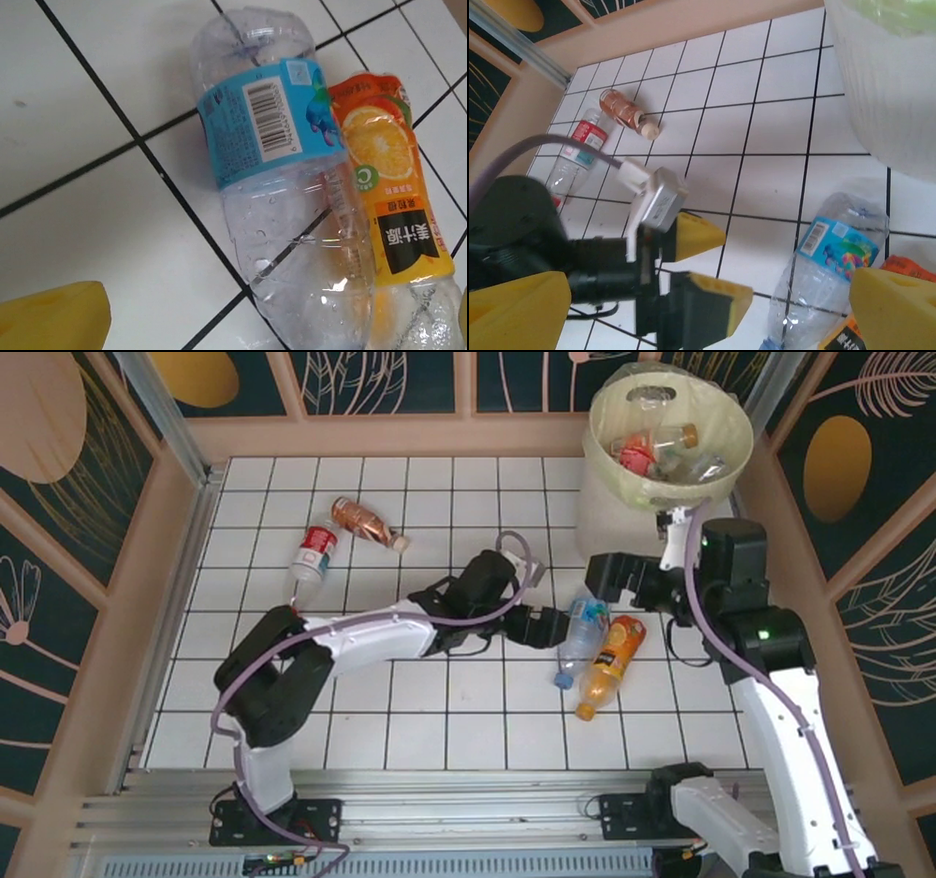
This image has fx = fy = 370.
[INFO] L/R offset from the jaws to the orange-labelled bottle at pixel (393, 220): 0.060 m right
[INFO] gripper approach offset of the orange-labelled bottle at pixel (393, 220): 0.099 m
